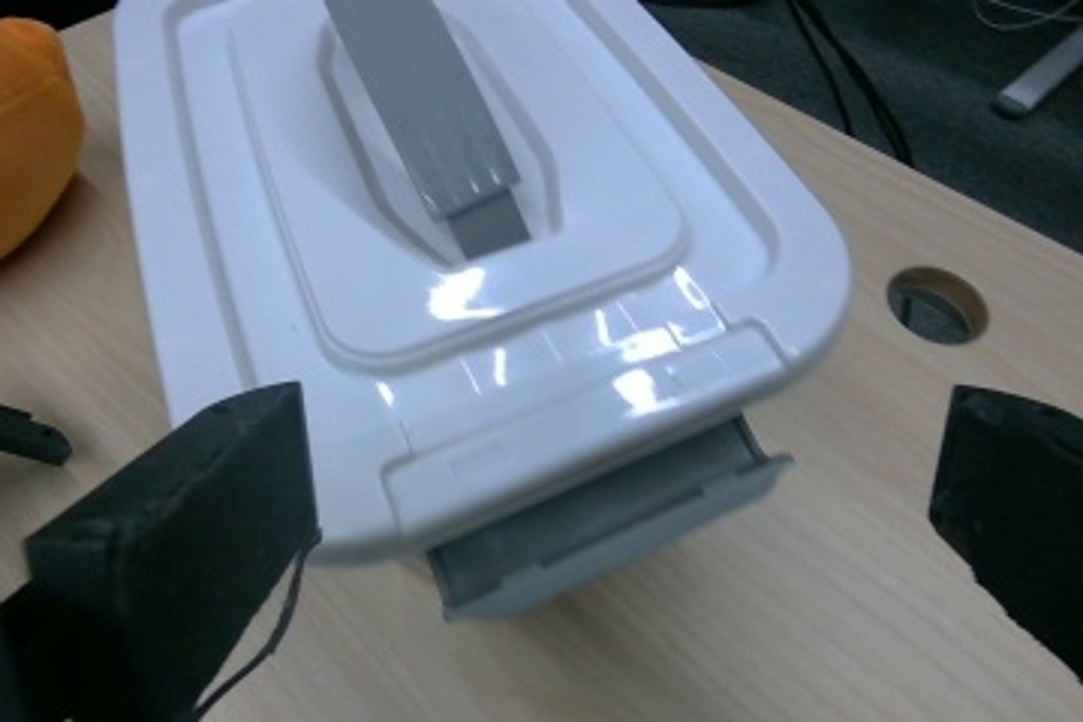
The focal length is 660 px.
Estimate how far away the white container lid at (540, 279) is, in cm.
16.2
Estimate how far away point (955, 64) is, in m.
1.506
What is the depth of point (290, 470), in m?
0.078
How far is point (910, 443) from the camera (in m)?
0.285
